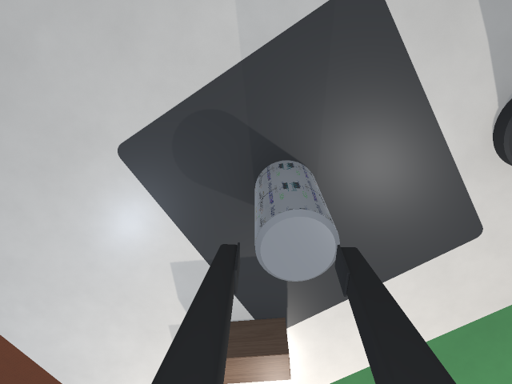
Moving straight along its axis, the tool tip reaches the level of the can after eleven centimetres.
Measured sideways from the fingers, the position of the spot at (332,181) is seven centimetres right.
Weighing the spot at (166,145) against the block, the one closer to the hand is the spot at (166,145).
